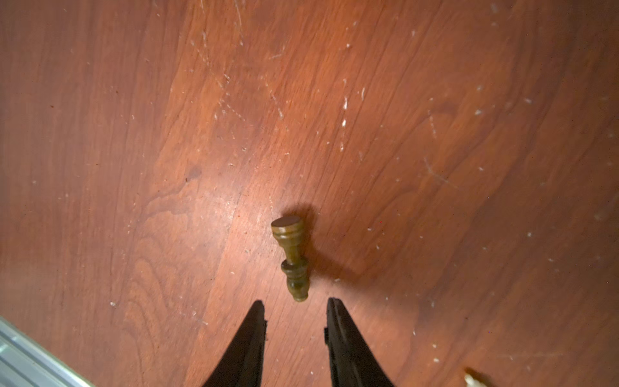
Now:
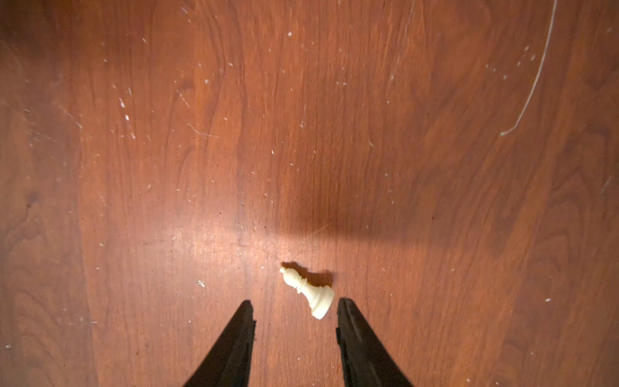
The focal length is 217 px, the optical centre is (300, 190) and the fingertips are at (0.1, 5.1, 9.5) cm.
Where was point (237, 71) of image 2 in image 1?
[534, 112]
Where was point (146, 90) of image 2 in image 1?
[385, 98]
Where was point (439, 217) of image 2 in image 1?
out of view
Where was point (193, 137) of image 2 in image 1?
[421, 175]
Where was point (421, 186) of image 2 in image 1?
out of view
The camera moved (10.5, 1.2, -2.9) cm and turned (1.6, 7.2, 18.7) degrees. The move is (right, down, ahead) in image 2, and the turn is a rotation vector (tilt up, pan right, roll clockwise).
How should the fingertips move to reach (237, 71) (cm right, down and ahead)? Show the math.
Match in image 1: (534, 112)
Lens distortion: small
Corrected for the turn = (534, 112) rotated by (-1.6, -7.2, -18.7) degrees = (449, 68)
Disparity in x = 449 - 237 = 212 px
Pixels from centre = 449 - 300 = 149 px
Depth = (focal length · move right - pixels from centre · move ahead) / disparity = (217 · 10.5 - 149 · (-2.9)) / 212 = (2278.5 - (-432.1)) / 212 = 2710.6 / 212 = 12.8 cm
Right of the camera ≈ -3.7 cm
Down from the camera ≈ -6.6 cm
Offset = (right, down, depth) - fingertips = (-3.7, -6.6, 12.8) - (0.1, 5.1, 9.5) = (-3.8, -11.7, 3.3) cm
Between the fingers? no
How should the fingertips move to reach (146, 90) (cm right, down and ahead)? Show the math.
Match in image 1: (385, 98)
Lens distortion: small
Corrected for the turn = (385, 98) rotated by (-1.6, -7.2, -18.7) degrees = (323, 91)
Disparity in x = 323 - 146 = 177 px
Pixels from centre = 323 - 300 = 23 px
Depth = (focal length · move right - pixels from centre · move ahead) / disparity = (217 · 10.5 - 23 · (-2.9)) / 177 = (2278.5 - (-66.7)) / 177 = 2345.2 / 177 = 13.2 cm
Right of the camera ≈ -9.3 cm
Down from the camera ≈ -5.7 cm
Offset = (right, down, depth) - fingertips = (-9.3, -5.7, 13.2) - (0.1, 5.1, 9.5) = (-9.4, -10.8, 3.7) cm
Between the fingers? no
